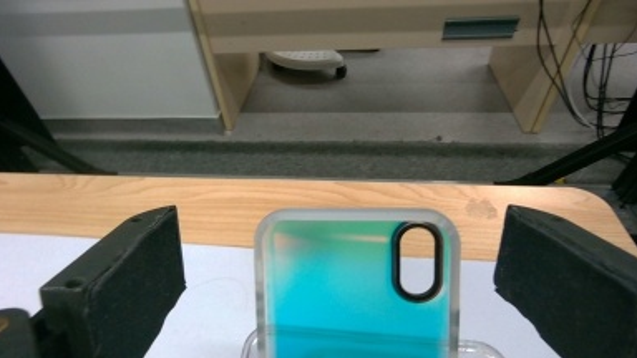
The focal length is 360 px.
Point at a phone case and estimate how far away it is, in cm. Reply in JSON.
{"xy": [357, 299], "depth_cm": 13.7}
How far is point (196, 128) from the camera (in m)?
1.49
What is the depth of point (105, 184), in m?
0.37
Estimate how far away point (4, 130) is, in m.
1.23
